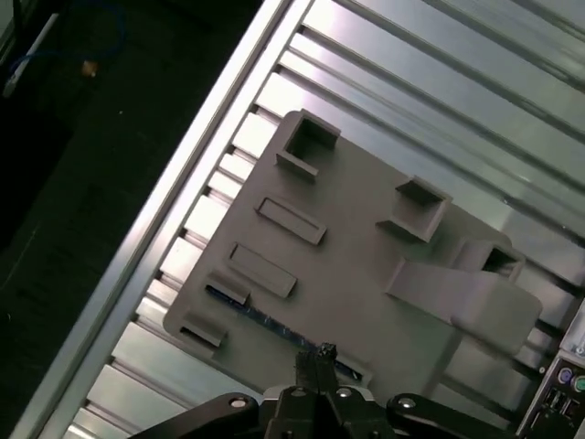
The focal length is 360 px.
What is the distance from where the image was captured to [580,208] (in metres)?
0.306

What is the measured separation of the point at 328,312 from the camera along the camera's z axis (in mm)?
291

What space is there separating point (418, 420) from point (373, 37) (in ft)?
0.979

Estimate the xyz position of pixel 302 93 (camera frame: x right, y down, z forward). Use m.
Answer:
(0.009, -0.110, 0.304)

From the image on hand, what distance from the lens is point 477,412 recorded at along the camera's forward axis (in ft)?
0.976

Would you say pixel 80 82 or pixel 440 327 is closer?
pixel 440 327

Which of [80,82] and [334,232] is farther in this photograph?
[80,82]

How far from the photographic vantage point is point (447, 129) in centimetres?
30.5

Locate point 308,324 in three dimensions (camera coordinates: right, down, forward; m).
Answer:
(0.014, 0.080, 0.290)

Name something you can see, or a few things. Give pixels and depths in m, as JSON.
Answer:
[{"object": "flat grey moulded holder plate", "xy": [366, 265], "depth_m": 0.292}]

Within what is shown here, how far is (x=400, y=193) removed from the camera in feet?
0.968

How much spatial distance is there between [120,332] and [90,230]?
0.944 metres

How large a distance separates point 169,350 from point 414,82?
302 millimetres

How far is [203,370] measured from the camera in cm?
29.2

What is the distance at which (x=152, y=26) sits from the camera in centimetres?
113.5

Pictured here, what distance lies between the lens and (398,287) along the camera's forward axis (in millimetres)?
275

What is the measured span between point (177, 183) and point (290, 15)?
17.2cm

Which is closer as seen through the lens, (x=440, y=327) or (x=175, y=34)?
(x=440, y=327)
